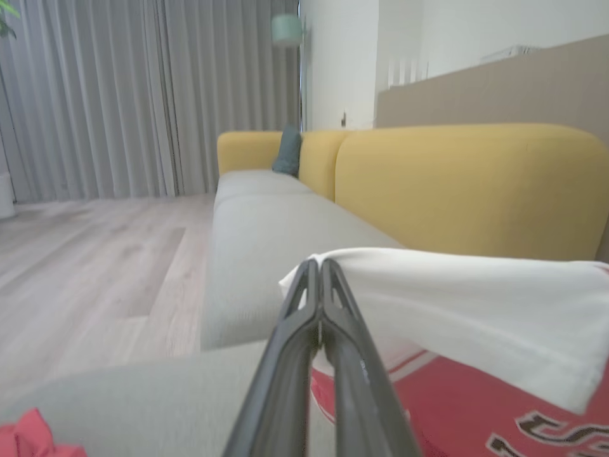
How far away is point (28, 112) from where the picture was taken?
3090 millimetres

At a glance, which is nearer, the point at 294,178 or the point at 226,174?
the point at 294,178

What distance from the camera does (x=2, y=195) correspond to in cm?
254.7

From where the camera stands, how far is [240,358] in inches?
16.06

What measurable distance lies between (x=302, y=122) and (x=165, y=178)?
1.652 meters

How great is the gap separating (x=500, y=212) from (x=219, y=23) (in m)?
3.635

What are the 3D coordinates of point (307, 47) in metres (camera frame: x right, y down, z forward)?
(0.033, -1.880, 3.282)

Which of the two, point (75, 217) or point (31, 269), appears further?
point (75, 217)

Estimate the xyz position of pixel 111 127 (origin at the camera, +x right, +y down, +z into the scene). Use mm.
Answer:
(-2000, -1043, 3293)

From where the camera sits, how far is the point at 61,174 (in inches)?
129.55

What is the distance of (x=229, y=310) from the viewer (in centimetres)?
59.5

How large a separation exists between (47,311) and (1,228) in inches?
68.06

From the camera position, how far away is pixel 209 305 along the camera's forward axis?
64.2cm

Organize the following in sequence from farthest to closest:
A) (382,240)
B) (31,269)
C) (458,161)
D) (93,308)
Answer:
(31,269), (93,308), (382,240), (458,161)

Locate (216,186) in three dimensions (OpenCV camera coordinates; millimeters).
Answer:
(-1026, -482, 3680)

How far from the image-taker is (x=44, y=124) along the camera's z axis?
3.147m

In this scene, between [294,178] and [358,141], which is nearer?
[358,141]

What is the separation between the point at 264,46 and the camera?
345.4 cm

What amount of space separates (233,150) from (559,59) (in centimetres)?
239.7

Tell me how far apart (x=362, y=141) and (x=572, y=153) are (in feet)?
2.763

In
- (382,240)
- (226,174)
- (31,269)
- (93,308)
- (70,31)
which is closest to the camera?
(382,240)

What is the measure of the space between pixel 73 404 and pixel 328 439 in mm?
290

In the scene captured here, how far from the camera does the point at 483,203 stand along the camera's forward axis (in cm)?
66.5
